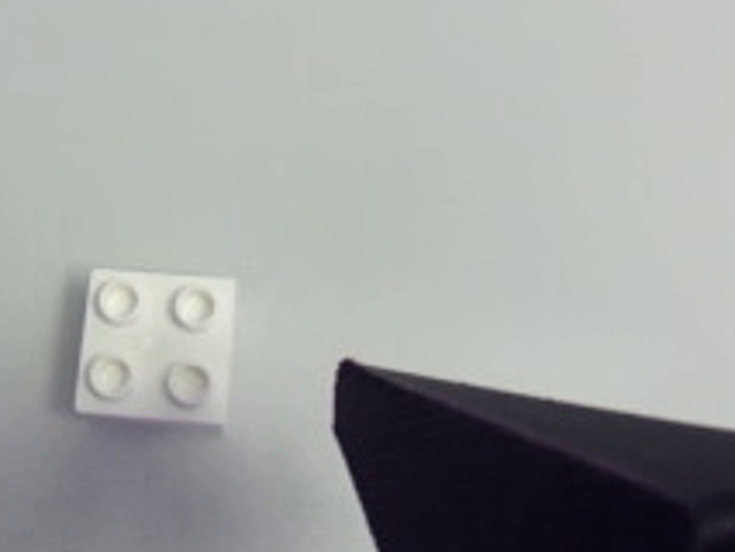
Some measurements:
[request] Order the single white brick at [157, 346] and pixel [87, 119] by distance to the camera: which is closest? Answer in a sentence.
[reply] Between the single white brick at [157, 346] and pixel [87, 119], the one more in the foreground is the single white brick at [157, 346].
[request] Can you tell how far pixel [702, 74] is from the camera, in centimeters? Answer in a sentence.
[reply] From the viewpoint of this photo, pixel [702, 74] is 23.2 centimeters away.
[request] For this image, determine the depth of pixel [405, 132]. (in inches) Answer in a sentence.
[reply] In camera coordinates, pixel [405, 132] has a depth of 8.1 inches.
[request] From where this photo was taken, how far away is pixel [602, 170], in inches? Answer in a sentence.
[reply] From the lens, pixel [602, 170] is about 8.4 inches away.
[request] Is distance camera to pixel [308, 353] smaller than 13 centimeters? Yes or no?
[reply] No
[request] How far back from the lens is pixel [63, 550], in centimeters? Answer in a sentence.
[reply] Looking through the camera, pixel [63, 550] is about 15.9 centimeters away.
